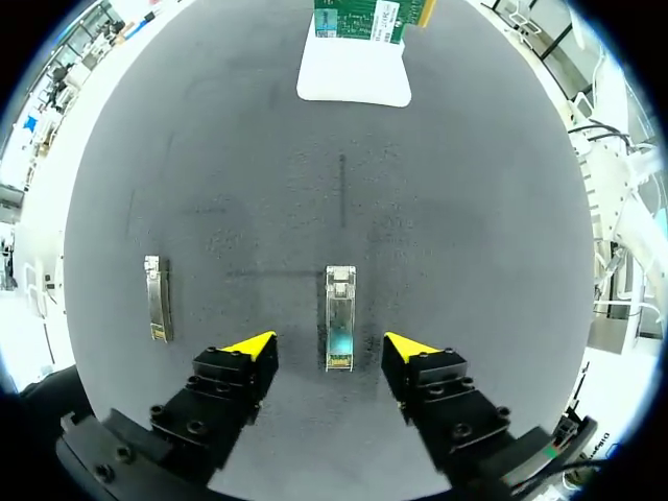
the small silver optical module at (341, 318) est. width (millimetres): 15
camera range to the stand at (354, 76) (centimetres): 12.0
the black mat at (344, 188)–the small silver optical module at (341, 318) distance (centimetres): 7.1
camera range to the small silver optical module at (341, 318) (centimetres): 11.2
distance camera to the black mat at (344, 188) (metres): 0.119
